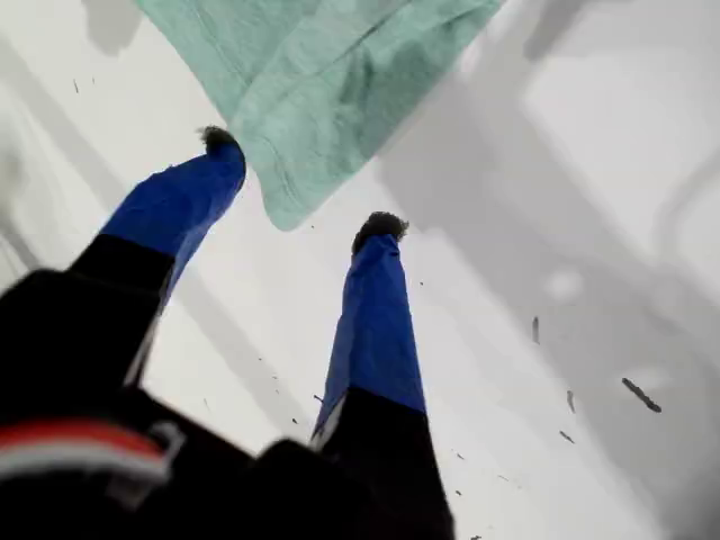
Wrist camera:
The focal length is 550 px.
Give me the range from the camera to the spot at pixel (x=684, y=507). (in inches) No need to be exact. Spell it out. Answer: eight inches
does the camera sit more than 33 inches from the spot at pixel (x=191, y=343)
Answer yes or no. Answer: no
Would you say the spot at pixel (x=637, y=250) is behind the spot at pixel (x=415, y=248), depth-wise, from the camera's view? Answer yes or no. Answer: no
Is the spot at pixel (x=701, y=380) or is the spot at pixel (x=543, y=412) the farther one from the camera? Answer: the spot at pixel (x=543, y=412)
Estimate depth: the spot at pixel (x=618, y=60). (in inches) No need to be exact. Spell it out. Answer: six inches
